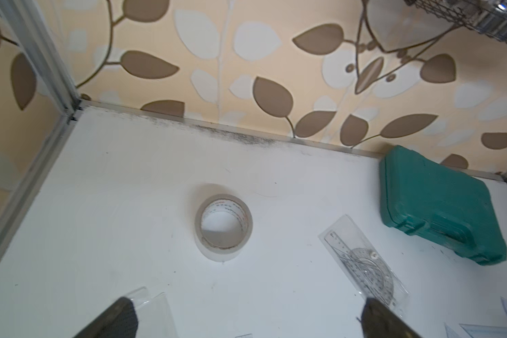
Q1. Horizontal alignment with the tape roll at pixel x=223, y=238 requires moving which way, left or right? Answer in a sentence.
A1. From the hand's current position, the tape roll at pixel x=223, y=238 is to the left.

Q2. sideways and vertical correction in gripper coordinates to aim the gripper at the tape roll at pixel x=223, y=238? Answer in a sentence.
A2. The in-plane displacement from the gripper axis to the tape roll at pixel x=223, y=238 amounts to 4.4 cm left and 18.0 cm down.

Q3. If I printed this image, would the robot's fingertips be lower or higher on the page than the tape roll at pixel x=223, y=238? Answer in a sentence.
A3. The robot's fingertips are lower in the image.

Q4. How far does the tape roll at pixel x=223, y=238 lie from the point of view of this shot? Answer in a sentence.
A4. The camera sees the tape roll at pixel x=223, y=238 at a depth of 40.4 cm.

